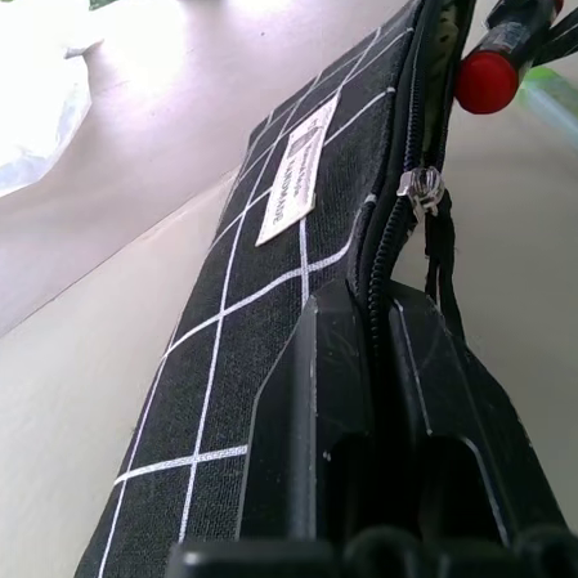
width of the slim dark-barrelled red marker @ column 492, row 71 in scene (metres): 0.015
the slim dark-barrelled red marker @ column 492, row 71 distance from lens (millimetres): 140
